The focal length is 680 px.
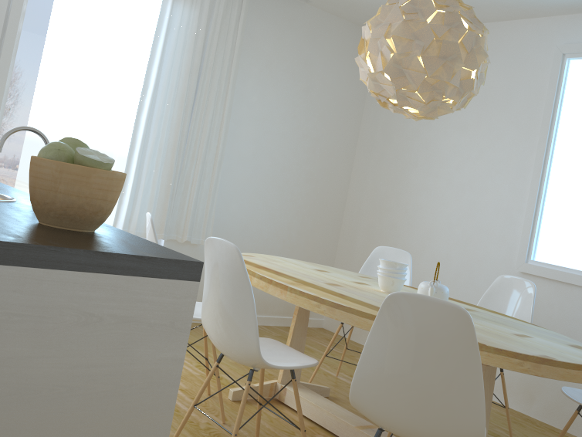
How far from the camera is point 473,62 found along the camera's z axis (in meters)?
3.02

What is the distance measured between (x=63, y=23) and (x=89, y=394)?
3.84 m

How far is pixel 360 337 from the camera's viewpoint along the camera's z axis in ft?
19.0

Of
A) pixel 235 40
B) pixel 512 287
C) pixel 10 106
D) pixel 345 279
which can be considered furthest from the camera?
pixel 235 40

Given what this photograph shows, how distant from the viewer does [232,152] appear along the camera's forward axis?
17.6 ft

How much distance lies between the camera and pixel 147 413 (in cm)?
136

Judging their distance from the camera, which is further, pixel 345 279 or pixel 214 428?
pixel 345 279

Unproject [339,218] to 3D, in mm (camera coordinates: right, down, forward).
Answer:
(434, -6, 6130)

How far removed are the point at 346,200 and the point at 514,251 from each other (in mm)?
1815

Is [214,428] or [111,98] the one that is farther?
[111,98]

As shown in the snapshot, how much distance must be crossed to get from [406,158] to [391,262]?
241 centimetres

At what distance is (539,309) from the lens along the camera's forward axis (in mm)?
4515

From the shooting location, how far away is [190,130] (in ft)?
16.5

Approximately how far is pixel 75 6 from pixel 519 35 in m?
3.16

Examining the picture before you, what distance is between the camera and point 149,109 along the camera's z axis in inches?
190

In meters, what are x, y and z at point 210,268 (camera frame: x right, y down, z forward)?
(-0.31, 0.19, 2.70)

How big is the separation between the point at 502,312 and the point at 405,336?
81.4 inches

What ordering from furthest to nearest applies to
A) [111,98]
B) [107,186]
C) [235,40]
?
[235,40], [111,98], [107,186]

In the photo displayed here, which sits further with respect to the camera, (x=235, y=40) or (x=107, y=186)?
(x=235, y=40)

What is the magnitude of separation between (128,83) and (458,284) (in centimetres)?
282

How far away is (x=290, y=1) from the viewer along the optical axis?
5.49 meters

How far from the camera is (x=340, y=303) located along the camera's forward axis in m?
2.75

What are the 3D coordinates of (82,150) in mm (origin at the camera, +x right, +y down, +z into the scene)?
(-449, -148, 1484)
